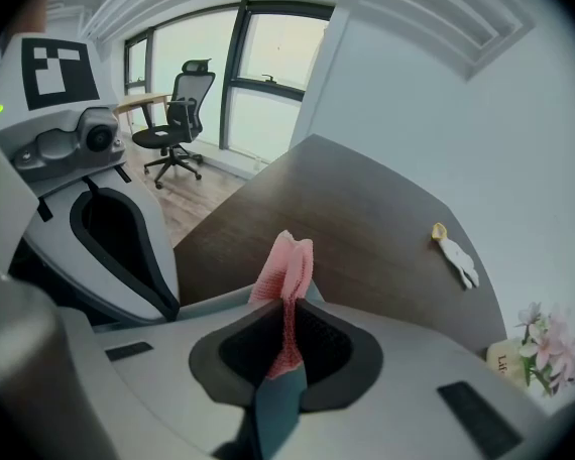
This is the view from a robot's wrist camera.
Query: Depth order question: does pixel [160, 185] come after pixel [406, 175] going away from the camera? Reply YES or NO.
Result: YES
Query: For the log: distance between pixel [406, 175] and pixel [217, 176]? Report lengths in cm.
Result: 187cm
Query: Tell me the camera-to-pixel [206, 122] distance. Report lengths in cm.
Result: 165cm
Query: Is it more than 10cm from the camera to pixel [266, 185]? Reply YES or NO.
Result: YES
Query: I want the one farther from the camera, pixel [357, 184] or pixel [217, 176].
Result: pixel [217, 176]
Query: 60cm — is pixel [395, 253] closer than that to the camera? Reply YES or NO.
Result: YES
